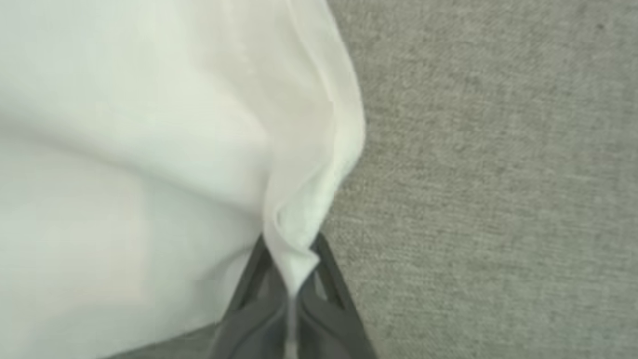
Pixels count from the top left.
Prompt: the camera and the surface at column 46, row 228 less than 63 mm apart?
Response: No.

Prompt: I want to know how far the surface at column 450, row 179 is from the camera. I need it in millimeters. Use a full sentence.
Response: The z-distance from the camera to the surface at column 450, row 179 is 107 mm.

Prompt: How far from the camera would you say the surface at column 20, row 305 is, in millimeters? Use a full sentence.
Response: From the lens, the surface at column 20, row 305 is about 93 mm away.

